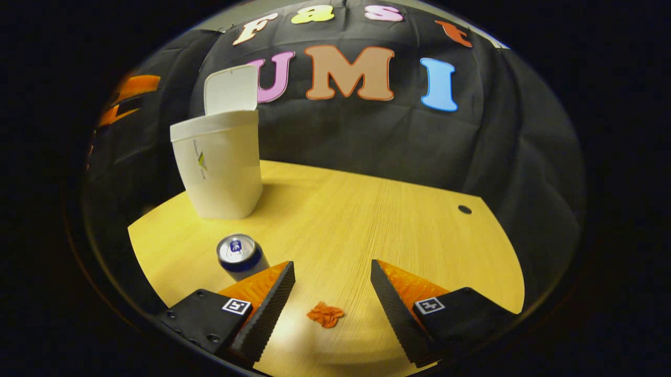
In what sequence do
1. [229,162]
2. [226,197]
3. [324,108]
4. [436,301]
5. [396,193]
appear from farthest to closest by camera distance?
[324,108]
[396,193]
[226,197]
[229,162]
[436,301]

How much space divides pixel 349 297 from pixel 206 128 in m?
0.397

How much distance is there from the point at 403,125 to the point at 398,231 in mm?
485

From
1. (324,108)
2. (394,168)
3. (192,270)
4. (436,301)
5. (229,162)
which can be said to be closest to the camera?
(436,301)

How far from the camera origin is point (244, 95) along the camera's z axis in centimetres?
36.1

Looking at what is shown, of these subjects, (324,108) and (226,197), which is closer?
(226,197)

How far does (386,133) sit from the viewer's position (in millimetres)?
592

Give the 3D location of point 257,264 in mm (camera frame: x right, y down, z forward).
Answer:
(-74, 68, 154)

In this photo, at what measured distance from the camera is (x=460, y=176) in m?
0.591

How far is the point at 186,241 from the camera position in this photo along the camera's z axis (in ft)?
0.885

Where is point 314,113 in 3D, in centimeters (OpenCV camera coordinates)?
(-6.6, -42.3, 61.0)

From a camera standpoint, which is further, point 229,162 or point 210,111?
point 210,111

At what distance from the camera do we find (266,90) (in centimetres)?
56.9

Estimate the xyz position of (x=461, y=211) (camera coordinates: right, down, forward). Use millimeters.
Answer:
(390, 20, 410)

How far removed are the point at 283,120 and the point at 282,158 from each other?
212 millimetres

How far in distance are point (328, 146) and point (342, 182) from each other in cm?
23.9

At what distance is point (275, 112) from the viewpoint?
2.089 ft

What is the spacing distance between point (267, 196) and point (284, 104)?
0.487 m

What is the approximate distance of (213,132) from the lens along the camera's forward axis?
0.766ft

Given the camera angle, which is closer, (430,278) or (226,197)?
(430,278)

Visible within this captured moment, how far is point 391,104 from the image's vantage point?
51.7 centimetres

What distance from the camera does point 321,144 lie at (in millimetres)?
689

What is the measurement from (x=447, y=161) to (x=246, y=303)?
781 mm
